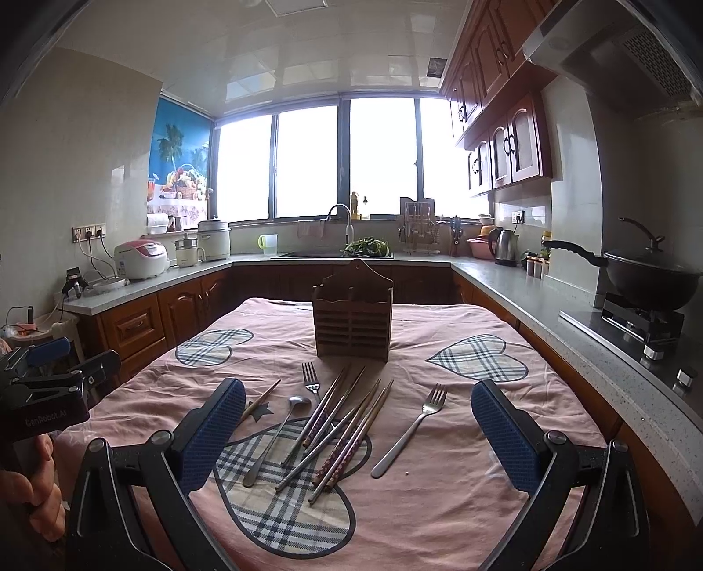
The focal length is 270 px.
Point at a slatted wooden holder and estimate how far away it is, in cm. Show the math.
Pixel: (353, 323)
Edge pixels: (312, 307), (392, 311)
Size in pixels = sqrt((392 - 312)**2 + (311 - 307)**2) = 80 px
Physical size ~ 14.9 cm
Depth = focal length * physical size / size in pixels = 270 * 14.9 / 80 = 50.3 cm
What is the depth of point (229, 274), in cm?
169.3
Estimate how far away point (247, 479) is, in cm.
22.9
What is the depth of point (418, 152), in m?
2.061
